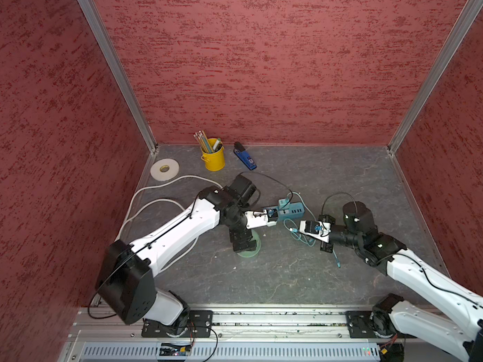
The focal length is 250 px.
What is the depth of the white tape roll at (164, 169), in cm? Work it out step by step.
Opposite edges: (150, 169), (179, 169)
Actual size ≈ 13.1 cm
Apparent size = 179 - 150 = 29 px
Distance from the camera = focal length * actual size / apparent size = 250 * 13.1 / 29 = 112.9 cm
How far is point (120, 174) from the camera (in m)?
1.000
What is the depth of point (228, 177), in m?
1.109
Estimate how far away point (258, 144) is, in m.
1.258
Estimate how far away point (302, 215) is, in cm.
98.4
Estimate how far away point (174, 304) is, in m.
0.613
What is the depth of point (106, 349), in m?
0.717
